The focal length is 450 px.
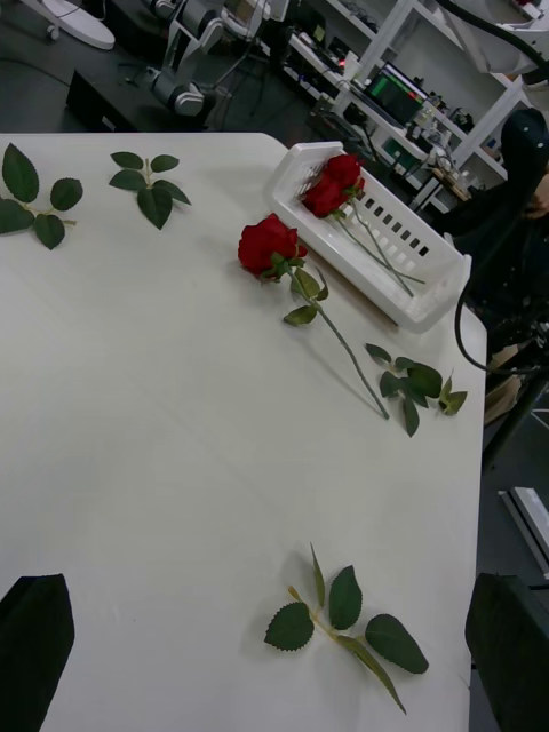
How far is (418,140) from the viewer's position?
2.77 meters

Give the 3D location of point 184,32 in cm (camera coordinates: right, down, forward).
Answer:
(-41.1, -157.6, 209.0)

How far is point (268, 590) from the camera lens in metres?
0.34

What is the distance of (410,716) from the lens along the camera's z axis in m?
0.33

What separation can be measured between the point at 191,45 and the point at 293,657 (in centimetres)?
252.8

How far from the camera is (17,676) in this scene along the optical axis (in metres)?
0.08

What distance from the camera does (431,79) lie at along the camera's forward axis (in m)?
4.79

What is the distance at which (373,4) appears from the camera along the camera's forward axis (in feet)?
15.56

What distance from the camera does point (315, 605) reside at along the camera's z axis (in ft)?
1.14

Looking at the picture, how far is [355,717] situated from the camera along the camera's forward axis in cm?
31.0

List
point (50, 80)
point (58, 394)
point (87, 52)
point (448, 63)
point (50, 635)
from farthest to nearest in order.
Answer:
point (448, 63), point (87, 52), point (50, 80), point (58, 394), point (50, 635)

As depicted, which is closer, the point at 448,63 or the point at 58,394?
the point at 58,394

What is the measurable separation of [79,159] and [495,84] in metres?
5.49

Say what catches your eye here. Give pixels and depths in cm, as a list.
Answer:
- red flower (270, 243): 58.8 cm

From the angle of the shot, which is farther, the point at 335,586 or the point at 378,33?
the point at 378,33

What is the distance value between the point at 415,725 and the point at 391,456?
0.26m

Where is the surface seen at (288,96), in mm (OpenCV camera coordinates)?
(186, -2989, 4924)

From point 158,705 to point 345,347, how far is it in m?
0.46
